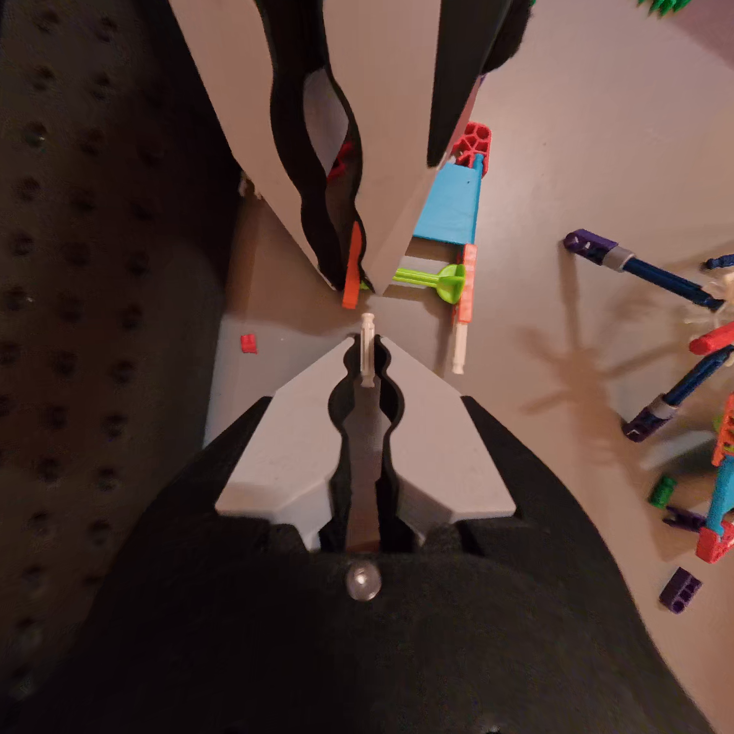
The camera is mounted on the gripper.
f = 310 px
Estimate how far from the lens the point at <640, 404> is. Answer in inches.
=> Around 6.7 inches.
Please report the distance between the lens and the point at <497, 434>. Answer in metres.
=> Around 0.082 metres.
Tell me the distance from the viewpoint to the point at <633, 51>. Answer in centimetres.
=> Around 16.3 centimetres.
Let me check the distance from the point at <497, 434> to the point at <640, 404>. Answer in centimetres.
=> Around 14.8 centimetres.
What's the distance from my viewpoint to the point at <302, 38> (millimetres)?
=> Around 81 millimetres.
